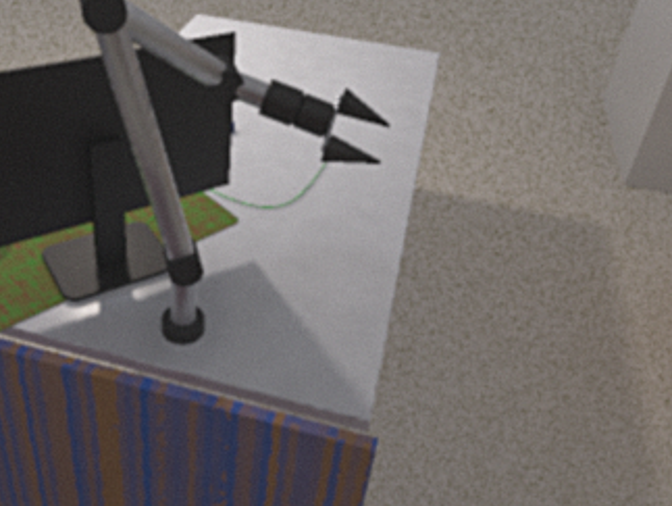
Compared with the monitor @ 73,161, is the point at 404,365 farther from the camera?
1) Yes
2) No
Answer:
1)
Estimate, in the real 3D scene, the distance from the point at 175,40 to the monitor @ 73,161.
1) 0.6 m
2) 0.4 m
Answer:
2)
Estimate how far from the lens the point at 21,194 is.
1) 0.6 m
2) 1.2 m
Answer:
2)
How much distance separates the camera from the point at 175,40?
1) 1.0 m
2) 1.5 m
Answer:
1)
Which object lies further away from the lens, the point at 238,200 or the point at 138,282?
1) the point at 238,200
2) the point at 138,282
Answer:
1)
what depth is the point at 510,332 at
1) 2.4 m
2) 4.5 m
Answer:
1)
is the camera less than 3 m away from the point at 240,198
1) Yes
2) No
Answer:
1)
